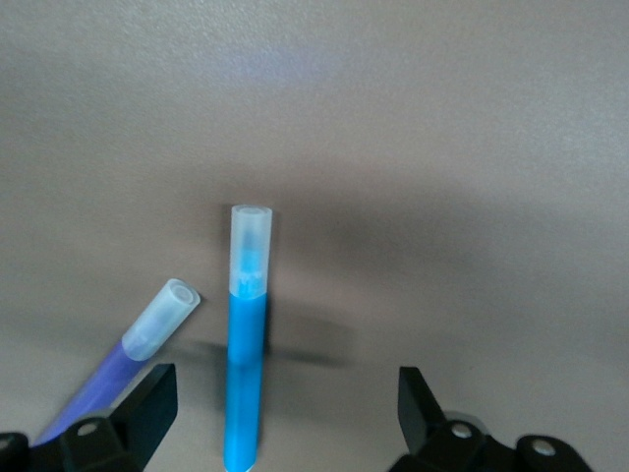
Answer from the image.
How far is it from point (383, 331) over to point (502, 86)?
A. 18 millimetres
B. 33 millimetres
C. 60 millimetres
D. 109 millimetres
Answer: D.
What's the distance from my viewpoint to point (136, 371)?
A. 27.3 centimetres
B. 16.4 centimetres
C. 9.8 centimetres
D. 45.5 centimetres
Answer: B.
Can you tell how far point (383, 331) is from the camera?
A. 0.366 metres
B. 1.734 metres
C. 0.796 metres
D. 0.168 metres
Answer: D.
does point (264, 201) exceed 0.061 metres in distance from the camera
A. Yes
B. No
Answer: A.
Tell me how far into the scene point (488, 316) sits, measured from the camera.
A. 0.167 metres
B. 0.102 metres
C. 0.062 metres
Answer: A.
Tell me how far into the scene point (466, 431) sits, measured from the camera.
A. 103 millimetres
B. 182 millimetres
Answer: A.
